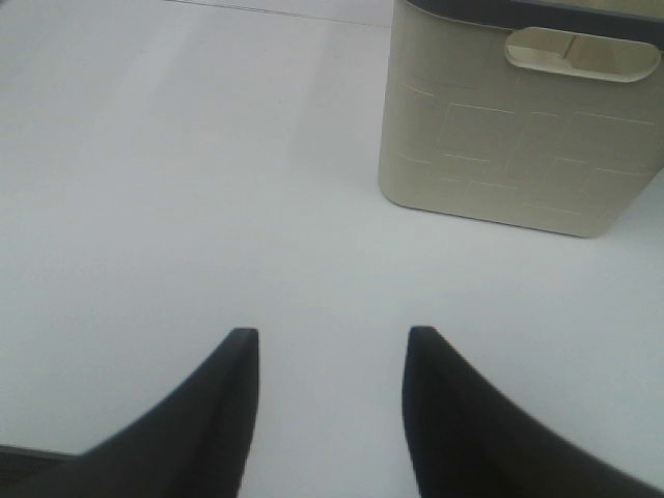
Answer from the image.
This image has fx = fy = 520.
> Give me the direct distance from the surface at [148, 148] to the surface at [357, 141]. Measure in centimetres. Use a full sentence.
The segment joining the surface at [148, 148] and the surface at [357, 141] has a length of 21.2 cm.
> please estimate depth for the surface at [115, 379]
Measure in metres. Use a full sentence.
From the viewpoint of this photo, the surface at [115, 379] is 0.371 m away.
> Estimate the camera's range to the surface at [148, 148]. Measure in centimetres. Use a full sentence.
The z-distance from the camera to the surface at [148, 148] is 52.2 cm.
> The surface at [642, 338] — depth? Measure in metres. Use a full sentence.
The camera sees the surface at [642, 338] at a depth of 0.413 m.
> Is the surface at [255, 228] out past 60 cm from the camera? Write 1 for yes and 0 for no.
0
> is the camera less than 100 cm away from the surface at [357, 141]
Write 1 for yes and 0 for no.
1
